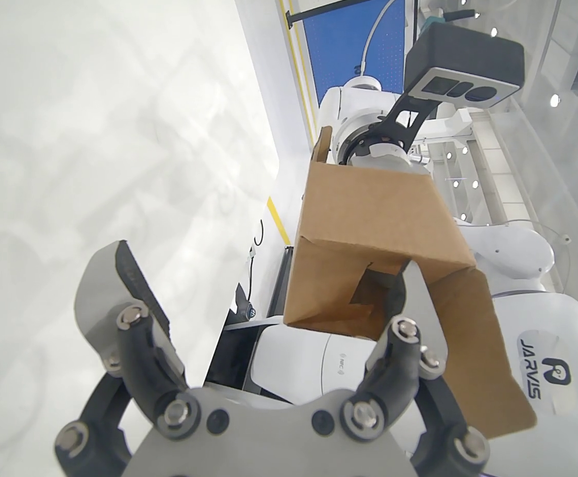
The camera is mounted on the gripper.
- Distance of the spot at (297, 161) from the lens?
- Approx. 287.8 cm
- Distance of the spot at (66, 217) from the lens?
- Approx. 19.3 cm
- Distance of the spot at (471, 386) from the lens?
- Approx. 10.3 cm
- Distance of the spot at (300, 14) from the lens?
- Approx. 233.6 cm
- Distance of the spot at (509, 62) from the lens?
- Approx. 14.8 cm
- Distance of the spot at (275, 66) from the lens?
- Approx. 226.6 cm
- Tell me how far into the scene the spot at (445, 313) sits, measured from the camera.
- Approx. 12.0 cm
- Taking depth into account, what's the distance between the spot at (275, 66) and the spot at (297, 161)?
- Approx. 94.8 cm
